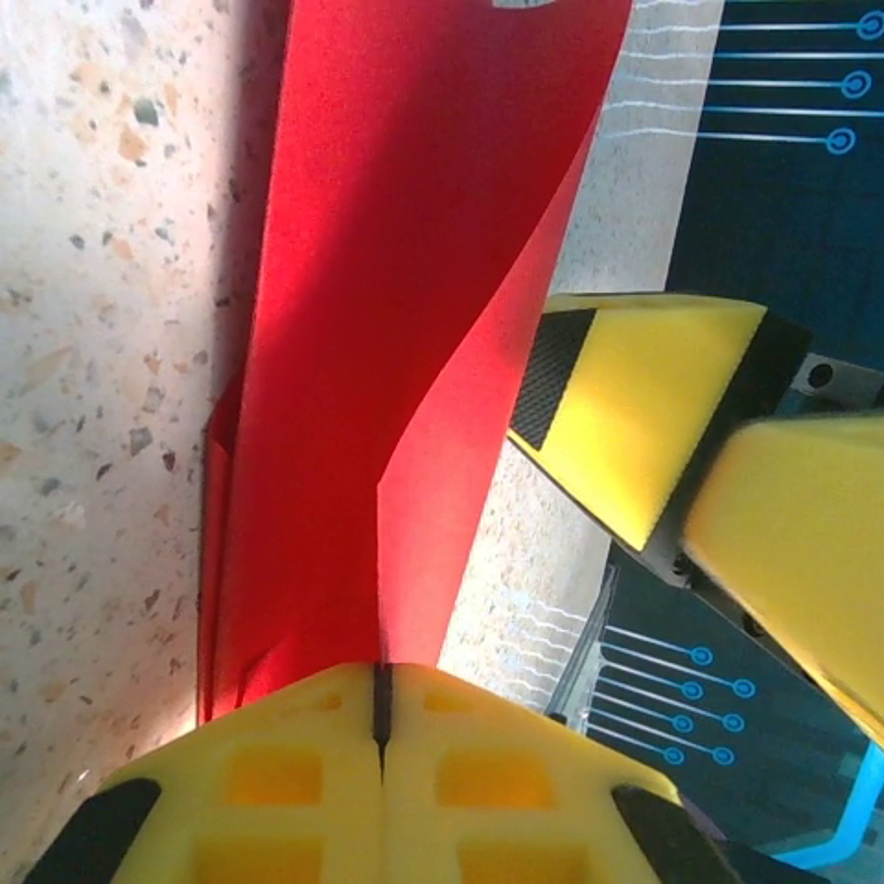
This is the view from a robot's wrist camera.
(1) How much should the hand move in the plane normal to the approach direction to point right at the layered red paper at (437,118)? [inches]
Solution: right by 0.2in, then up by 2.7in
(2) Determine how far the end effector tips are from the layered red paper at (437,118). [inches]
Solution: 3.0in
